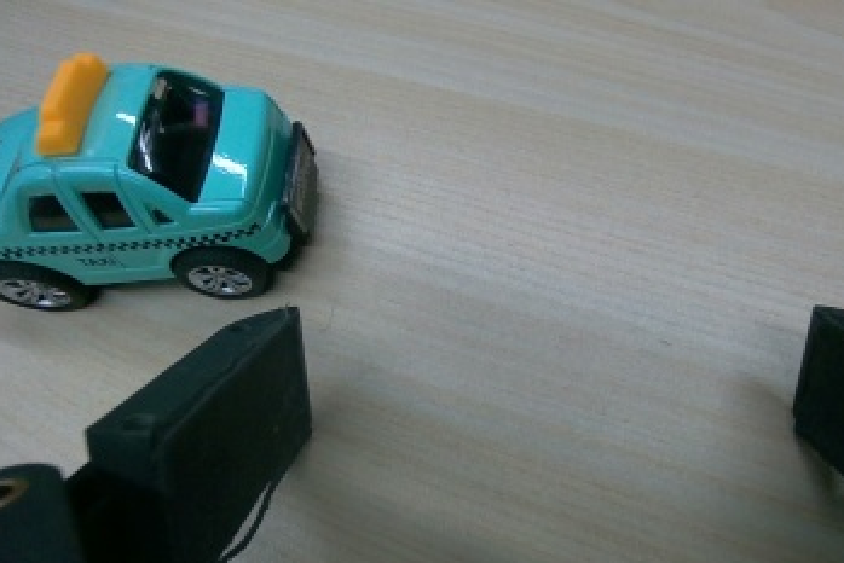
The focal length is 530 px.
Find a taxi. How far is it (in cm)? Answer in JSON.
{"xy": [146, 182], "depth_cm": 8.6}
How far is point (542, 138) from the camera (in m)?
0.130
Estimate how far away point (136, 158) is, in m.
0.086
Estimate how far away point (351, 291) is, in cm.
11.1
